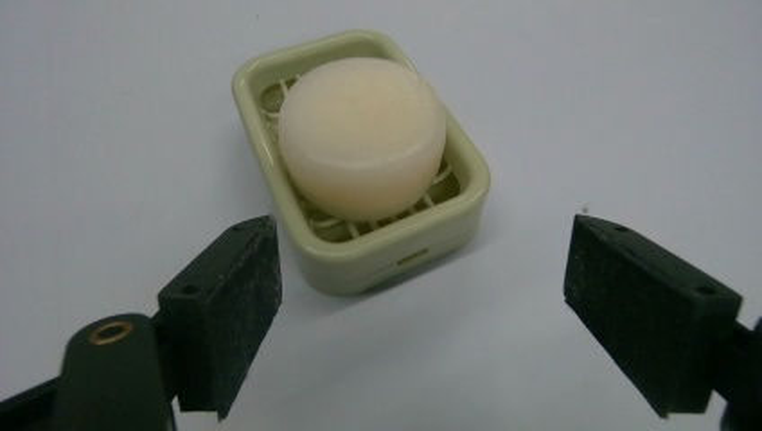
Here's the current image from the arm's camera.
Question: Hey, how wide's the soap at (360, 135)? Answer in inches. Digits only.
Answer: 2.5

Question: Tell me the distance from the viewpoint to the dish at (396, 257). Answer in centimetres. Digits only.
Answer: 15.3

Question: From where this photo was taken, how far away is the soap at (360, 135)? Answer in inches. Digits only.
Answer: 5.6

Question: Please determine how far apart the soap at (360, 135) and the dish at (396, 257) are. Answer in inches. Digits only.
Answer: 1.9

